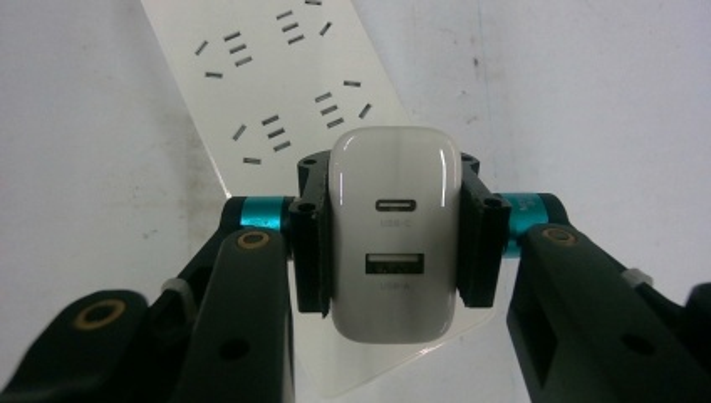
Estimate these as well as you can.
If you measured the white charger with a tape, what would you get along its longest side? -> About 6 centimetres
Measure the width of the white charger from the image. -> About 3 centimetres
